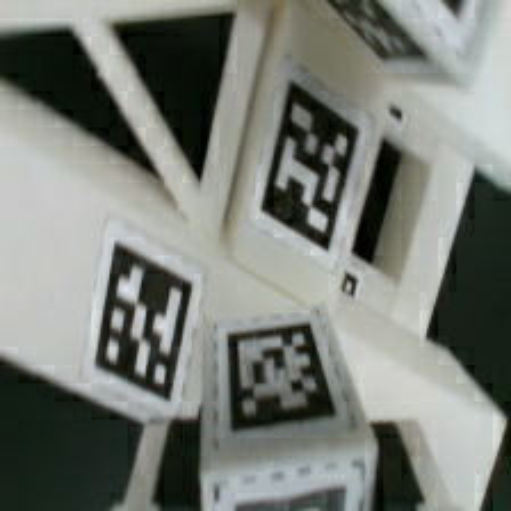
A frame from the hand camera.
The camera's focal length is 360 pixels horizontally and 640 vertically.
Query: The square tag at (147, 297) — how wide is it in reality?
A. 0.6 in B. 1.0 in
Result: B
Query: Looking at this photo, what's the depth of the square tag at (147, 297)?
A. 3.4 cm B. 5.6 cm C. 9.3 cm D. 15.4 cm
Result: C
